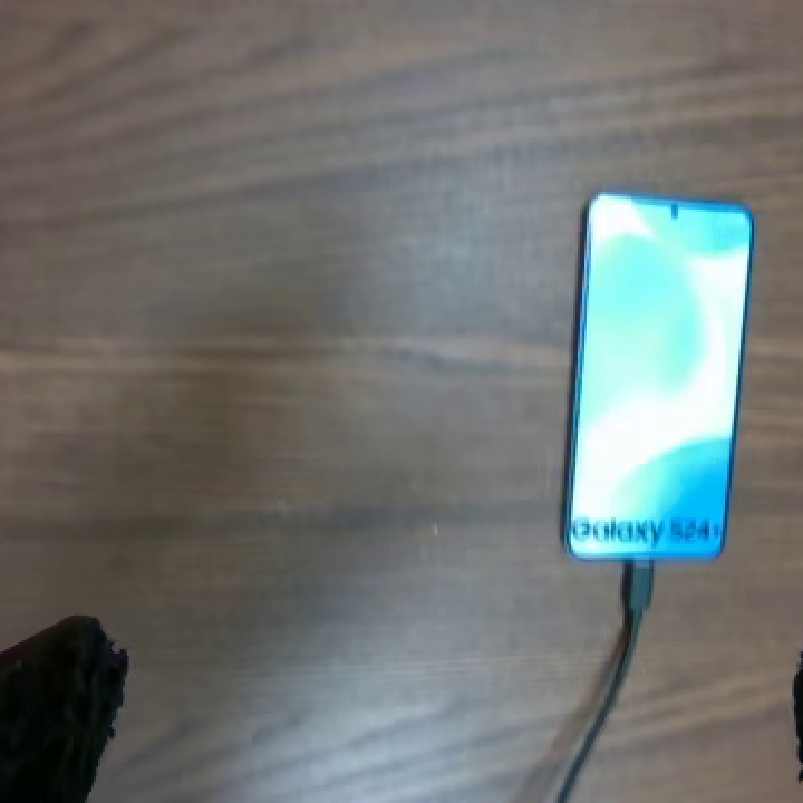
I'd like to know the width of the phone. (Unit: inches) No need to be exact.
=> 3
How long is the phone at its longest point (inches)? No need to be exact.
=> 6
